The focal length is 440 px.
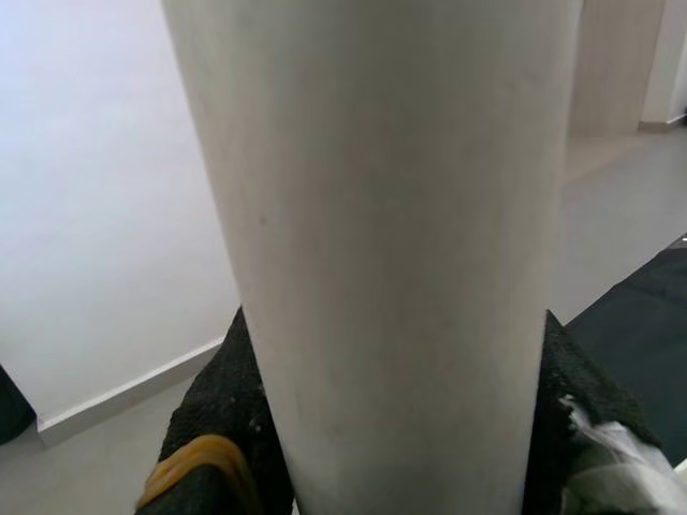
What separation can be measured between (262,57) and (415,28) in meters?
0.017

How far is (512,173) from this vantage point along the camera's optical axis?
0.172 ft

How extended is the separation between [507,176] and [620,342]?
36.2cm

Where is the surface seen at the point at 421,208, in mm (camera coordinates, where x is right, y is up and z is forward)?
(9, 5, 52)

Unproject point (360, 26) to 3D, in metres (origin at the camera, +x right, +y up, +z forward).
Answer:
(0.002, 0.023, 0.044)

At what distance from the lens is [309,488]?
2.39 inches

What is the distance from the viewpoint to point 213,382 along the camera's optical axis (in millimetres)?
65

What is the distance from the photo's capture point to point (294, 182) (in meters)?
0.052

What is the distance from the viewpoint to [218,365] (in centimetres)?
6.9

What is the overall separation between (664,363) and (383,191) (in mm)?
367

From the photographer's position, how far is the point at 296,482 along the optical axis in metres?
0.062

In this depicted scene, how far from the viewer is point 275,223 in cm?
5.5

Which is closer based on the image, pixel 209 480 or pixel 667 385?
pixel 209 480

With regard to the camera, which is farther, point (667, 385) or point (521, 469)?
point (667, 385)

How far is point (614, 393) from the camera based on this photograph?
0.202ft

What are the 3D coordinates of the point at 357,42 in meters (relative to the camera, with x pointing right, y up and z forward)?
(0.001, 0.022, 0.045)

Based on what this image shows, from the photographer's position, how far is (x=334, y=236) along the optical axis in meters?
0.053

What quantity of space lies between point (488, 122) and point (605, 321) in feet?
1.276

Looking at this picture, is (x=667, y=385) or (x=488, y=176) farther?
(x=667, y=385)

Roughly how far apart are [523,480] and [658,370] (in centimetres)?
32.8
